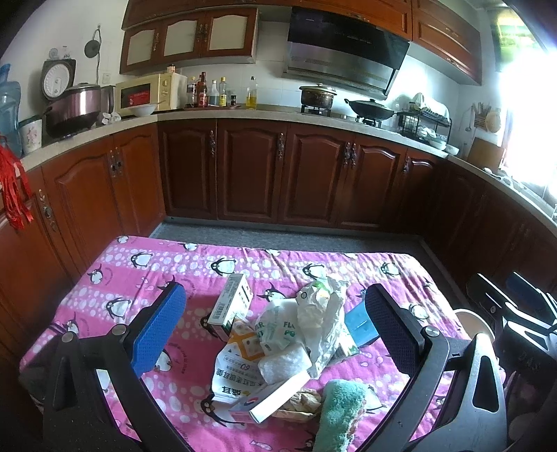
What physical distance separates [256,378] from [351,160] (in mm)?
1260

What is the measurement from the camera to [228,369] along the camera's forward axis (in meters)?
0.22

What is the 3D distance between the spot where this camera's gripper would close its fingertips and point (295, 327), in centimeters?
15.7

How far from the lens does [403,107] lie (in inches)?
57.63

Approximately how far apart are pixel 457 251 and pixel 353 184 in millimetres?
887

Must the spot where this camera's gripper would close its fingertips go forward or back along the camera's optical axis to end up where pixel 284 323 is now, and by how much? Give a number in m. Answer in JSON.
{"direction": "forward", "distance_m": 0.130}

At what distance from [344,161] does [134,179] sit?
1.22 metres

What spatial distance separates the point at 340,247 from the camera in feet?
4.62

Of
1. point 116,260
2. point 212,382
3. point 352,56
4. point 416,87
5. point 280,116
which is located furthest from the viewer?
point 416,87

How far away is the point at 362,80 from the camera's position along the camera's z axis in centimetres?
133.9

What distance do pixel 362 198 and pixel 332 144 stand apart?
1.401 feet

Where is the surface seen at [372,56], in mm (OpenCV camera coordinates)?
(728, -1295, 1110)

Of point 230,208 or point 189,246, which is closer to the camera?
point 189,246

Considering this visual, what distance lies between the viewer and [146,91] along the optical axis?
1061 millimetres

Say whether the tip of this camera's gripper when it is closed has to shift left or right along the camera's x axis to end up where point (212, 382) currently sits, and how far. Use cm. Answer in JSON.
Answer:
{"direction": "left", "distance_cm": 7.7}

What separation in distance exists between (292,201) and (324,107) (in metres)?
0.68

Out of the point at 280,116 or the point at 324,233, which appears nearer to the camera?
the point at 280,116

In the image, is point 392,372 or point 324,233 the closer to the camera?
point 392,372

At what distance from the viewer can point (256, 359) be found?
0.811ft

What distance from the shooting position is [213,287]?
378 millimetres

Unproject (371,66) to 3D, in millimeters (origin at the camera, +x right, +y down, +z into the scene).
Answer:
(751, -1274, 1220)

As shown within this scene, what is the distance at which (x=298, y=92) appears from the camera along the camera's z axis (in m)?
1.45

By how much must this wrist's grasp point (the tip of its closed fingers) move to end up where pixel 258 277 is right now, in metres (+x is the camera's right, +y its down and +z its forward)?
(-0.034, 0.062, 0.283)

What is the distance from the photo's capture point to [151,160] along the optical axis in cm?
108.0

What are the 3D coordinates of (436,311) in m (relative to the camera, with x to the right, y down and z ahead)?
(0.343, 0.179, 0.340)

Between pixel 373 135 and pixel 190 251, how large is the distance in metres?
1.20

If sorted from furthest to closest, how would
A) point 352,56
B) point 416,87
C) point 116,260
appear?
1. point 416,87
2. point 352,56
3. point 116,260
